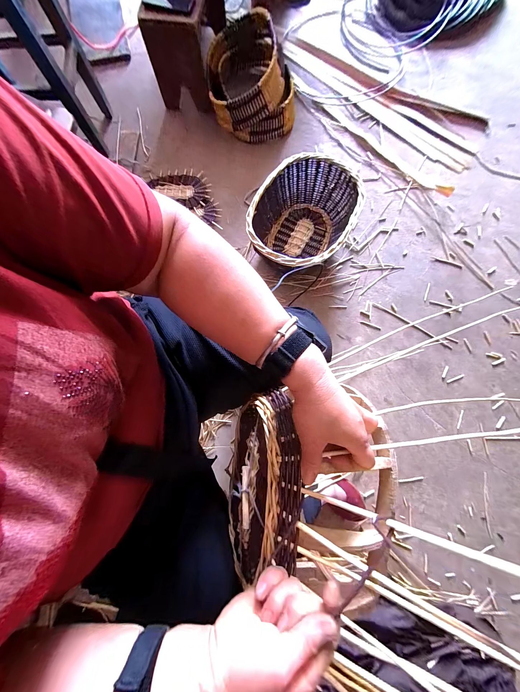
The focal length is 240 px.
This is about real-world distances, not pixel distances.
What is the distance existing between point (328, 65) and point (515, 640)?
2.184 metres

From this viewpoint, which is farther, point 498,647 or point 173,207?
point 498,647

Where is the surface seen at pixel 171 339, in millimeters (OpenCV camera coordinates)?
(-134, -9, 362)

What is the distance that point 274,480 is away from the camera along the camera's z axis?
299mm

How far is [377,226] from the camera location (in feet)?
3.094

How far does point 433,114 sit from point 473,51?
475mm

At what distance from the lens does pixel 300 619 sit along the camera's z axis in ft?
0.751

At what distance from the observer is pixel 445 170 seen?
1010 millimetres

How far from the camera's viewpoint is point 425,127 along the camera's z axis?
3.480ft

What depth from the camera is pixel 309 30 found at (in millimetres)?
1172

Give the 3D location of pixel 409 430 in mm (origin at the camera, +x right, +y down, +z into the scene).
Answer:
(510, 289, 816)

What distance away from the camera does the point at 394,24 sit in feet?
3.859

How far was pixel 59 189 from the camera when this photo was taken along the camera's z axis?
0.153 meters

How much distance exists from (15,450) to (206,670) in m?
0.256

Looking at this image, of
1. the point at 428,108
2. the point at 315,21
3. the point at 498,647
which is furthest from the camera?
the point at 315,21

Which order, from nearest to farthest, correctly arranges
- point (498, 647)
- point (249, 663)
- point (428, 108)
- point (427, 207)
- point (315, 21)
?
point (249, 663)
point (498, 647)
point (427, 207)
point (428, 108)
point (315, 21)

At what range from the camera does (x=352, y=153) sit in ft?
3.323

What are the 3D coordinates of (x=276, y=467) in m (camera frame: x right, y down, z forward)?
(0.021, 0.152, 0.299)

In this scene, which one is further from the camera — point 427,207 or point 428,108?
point 428,108

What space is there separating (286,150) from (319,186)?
1.121ft

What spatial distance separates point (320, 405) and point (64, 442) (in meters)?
0.210

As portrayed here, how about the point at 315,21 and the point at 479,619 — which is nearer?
the point at 479,619

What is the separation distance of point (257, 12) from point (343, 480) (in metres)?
1.633
